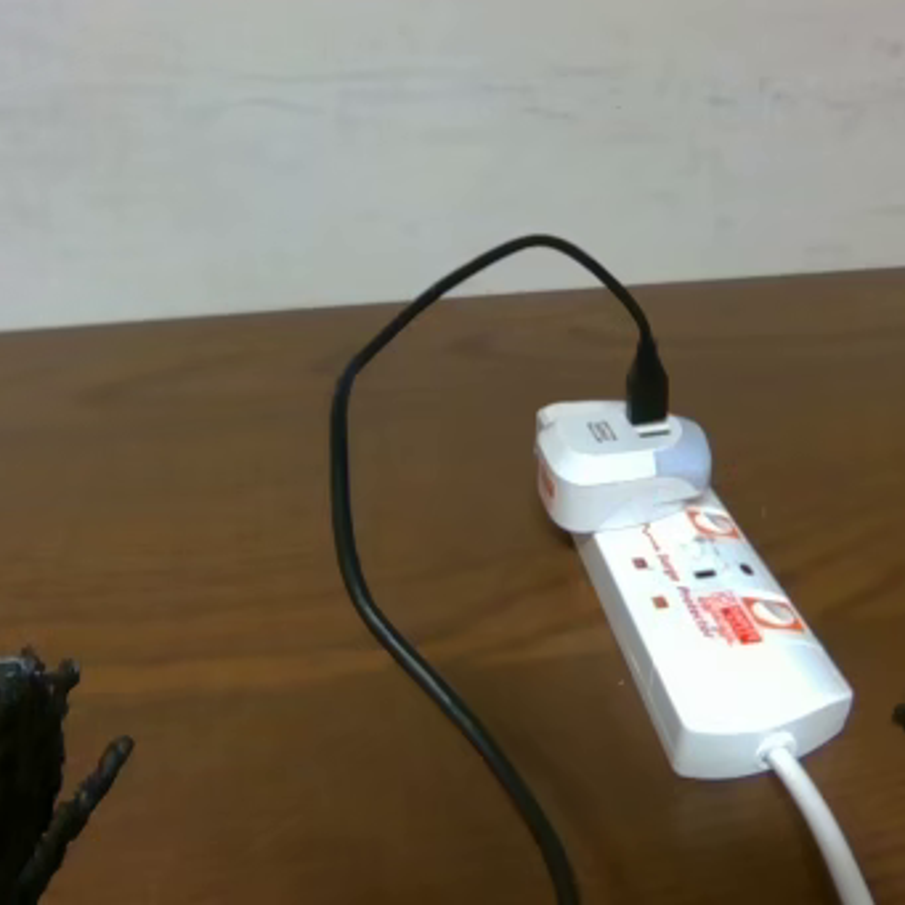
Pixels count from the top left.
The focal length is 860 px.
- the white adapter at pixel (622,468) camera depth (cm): 34.3
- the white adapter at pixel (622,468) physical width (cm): 6.9
